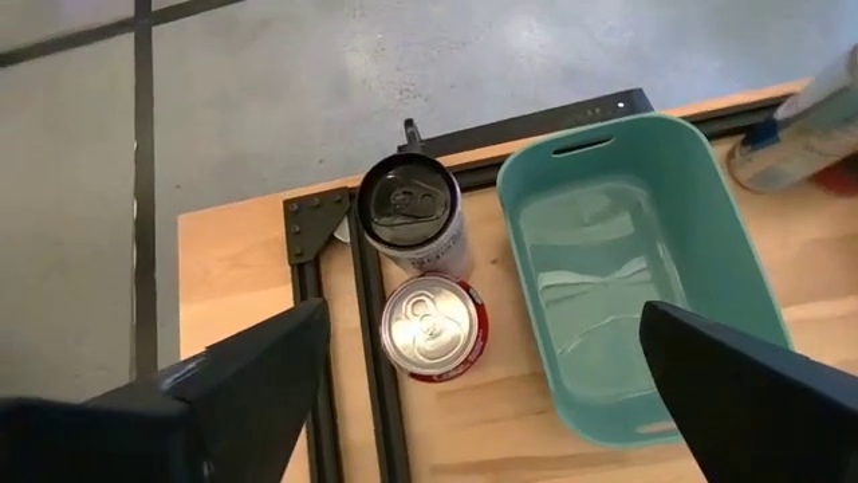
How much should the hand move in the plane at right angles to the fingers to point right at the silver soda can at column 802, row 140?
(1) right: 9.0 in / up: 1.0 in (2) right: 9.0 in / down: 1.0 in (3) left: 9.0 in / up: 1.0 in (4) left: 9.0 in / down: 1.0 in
1
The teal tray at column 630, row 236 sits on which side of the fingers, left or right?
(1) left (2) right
2
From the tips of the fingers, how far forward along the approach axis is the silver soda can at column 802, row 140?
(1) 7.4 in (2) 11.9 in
1
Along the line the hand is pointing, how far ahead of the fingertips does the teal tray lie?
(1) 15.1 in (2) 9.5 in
2
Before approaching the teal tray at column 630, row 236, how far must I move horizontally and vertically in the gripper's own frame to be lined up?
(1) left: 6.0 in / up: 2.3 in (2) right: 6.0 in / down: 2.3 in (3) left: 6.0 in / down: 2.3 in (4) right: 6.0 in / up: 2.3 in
2
